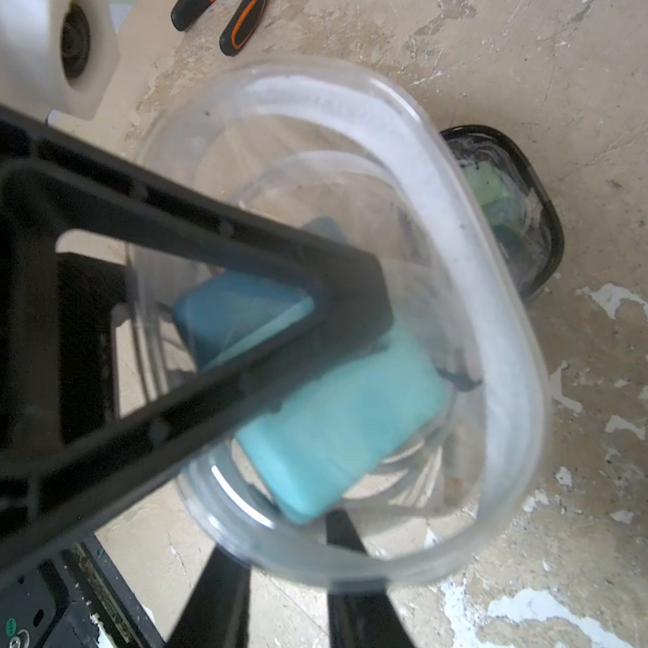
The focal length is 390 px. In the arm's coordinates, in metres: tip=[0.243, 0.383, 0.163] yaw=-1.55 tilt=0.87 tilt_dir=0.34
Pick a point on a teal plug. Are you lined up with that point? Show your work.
Teal plug: at (340, 433)
Spot straight below the gripper: (380, 493)
Gap right in the image ≈ 0.020 m (as if seen from straight overhead; perspective puts the point's pixel left of the landing spot)
Gap up in the image ≈ 0.020 m
Image right, in the arm's axes = (cos(yaw), sin(yaw)) = (cos(-1.55), sin(-1.55)) = (0.021, -1.000)
Image up, in the arm's axes = (-sin(yaw), cos(yaw)) = (1.000, 0.021)
Move = gap right × image right + gap up × image up = 0.020 × (0.021, -1.000) + 0.020 × (1.000, 0.021) = (0.020, -0.020) m
Goal = tip + move = (0.243, 0.383) + (0.020, -0.020) = (0.263, 0.363) m
Distance to move = √(0.020² + (-0.020)²) = 0.028 m
Lined up (within 0.02 m)? 0.028 ≥ 0.02, so no
